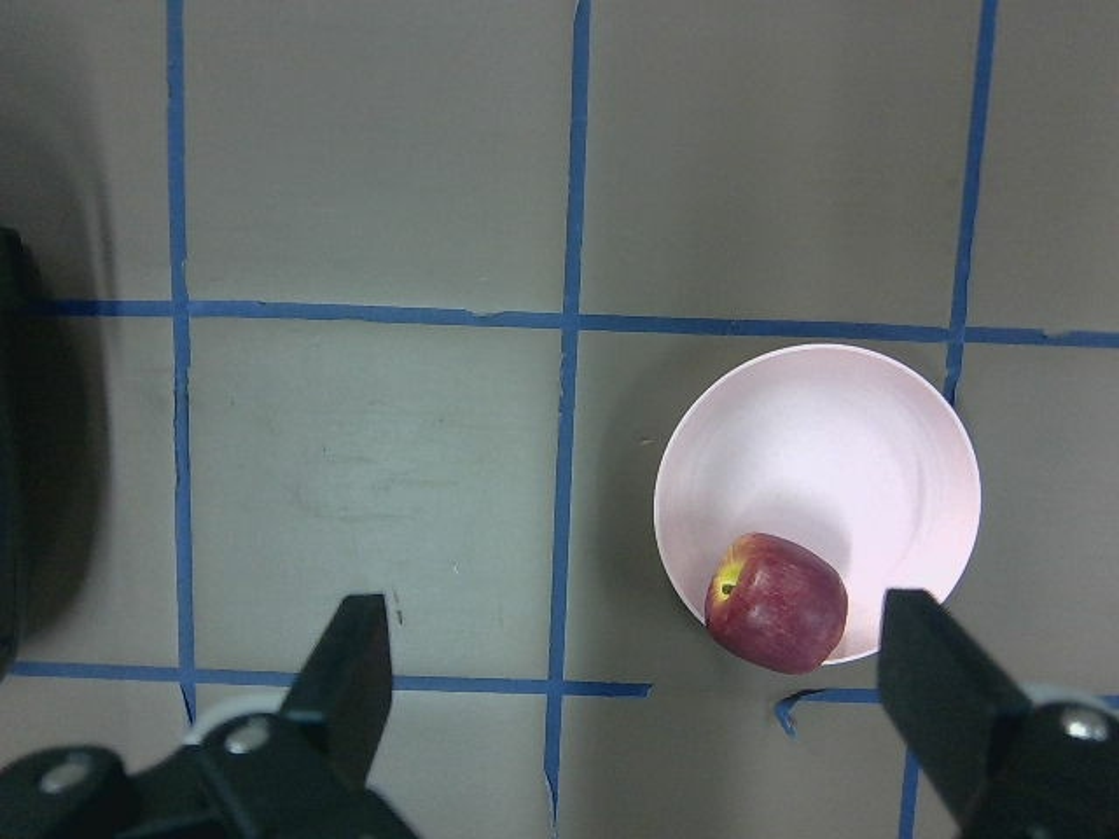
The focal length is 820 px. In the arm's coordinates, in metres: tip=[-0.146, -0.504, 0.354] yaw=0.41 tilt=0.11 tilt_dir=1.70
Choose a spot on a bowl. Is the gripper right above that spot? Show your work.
Bowl: at (826, 446)
Spot straight below the gripper: (588, 424)
Offset right in the picture ~ 0.148 m
Offset up in the picture ~ -0.016 m
Picture right, in the arm's axes = (cos(yaw), sin(yaw)) = (cos(0.41), sin(0.41)) = (0.917, 0.399)
Picture up, in the arm's axes = (-sin(yaw), cos(yaw)) = (-0.399, 0.917)
Move = offset right * picture right + offset up * picture up = 0.148 * (0.917, 0.399) + (-0.016) * (-0.399, 0.917) = (0.142, 0.044) m
Goal = tip + move = (-0.146, -0.504) + (0.142, 0.044) = (-0.004, -0.460) m
Distance to move = sqrt(0.142**2 + 0.044**2) = 0.149 m
Lined up (within 0.02 m)? 0.149 >= 0.02, so no
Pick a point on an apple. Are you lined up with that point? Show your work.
Apple: at (775, 607)
Spot straight below the gripper: (588, 424)
Offset right in the picture ~ 0.099 m
Offset up in the picture ~ -0.095 m
Picture right, in the arm's axes = (cos(yaw), sin(yaw)) = (cos(0.41), sin(0.41)) = (0.917, 0.399)
Picture up, in the arm's axes = (-sin(yaw), cos(yaw)) = (-0.399, 0.917)
Move = offset right * picture right + offset up * picture up = 0.099 * (0.917, 0.399) + (-0.095) * (-0.399, 0.917) = (0.129, -0.048) m
Goal = tip + move = (-0.146, -0.504) + (0.129, -0.048) = (-0.017, -0.552) m
Distance to move = sqrt(0.129**2 + (-0.048)**2) = 0.138 m
Lined up (within 0.02 m)? 0.138 >= 0.02, so no
